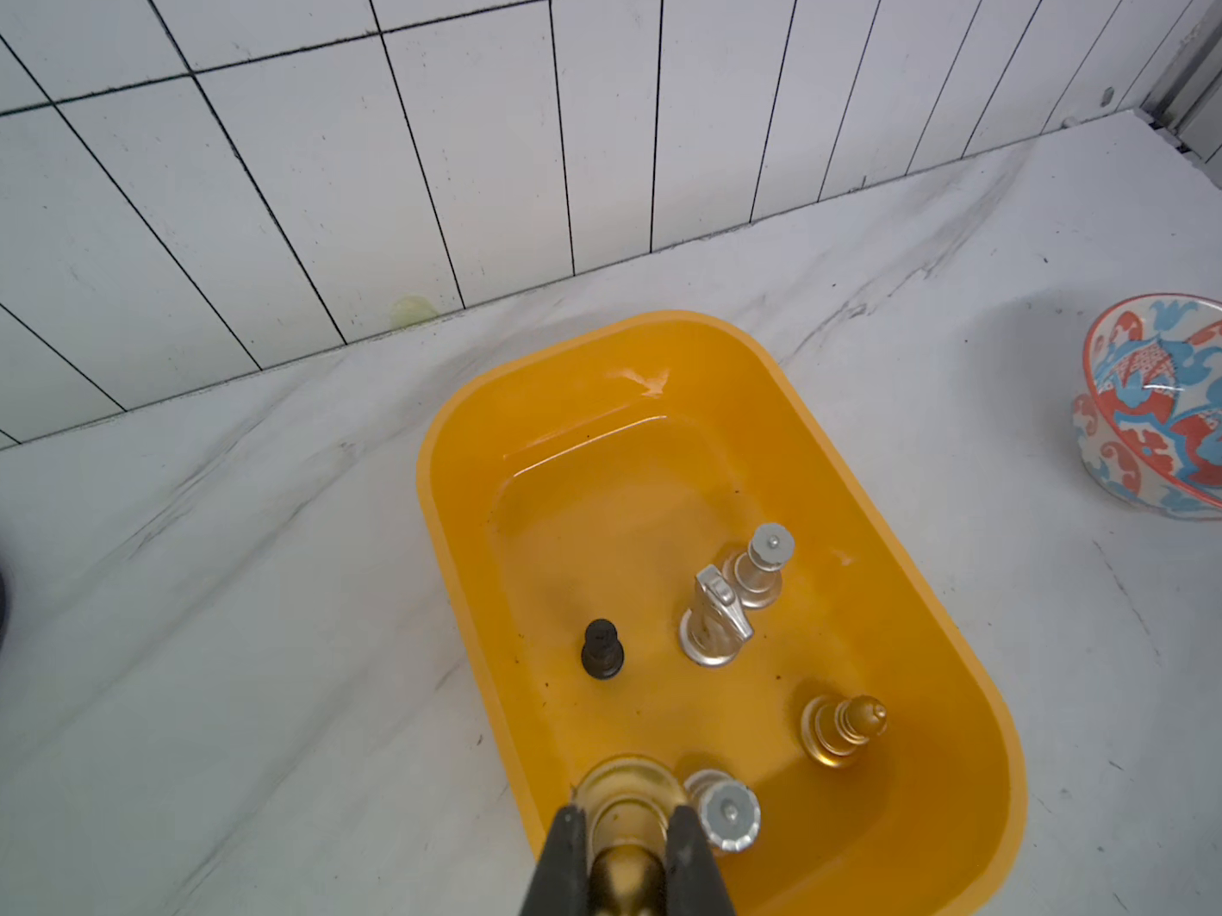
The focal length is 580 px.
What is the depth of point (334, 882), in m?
0.229
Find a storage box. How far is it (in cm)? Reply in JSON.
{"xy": [458, 487], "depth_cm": 26.2}
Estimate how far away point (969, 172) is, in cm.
40.4
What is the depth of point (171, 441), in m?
0.309
